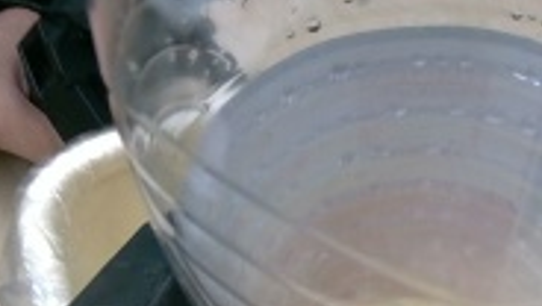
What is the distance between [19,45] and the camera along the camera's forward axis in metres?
0.316

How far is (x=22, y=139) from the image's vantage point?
32.7cm

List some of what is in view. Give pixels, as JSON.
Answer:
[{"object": "bottle", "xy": [452, 219]}]

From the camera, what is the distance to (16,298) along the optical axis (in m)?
0.157

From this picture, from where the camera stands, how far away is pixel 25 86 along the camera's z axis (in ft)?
1.066

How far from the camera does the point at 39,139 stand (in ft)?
1.080

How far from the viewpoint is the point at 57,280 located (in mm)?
160

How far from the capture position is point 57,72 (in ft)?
0.989

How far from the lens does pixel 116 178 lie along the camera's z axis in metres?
0.195
